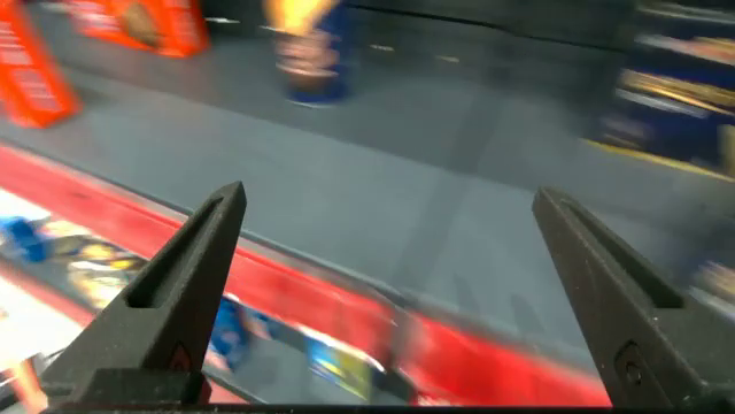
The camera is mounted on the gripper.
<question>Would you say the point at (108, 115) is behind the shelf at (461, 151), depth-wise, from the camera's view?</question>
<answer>Yes</answer>
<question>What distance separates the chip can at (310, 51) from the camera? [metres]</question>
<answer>Approximately 0.309 m</answer>
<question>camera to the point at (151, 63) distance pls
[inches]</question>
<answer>Approximately 17.2 in</answer>
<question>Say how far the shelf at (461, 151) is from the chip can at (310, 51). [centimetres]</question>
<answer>Approximately 14.9 cm</answer>
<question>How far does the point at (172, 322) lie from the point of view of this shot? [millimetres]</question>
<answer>Approximately 75 mm</answer>
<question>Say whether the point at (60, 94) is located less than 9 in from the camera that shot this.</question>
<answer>No</answer>
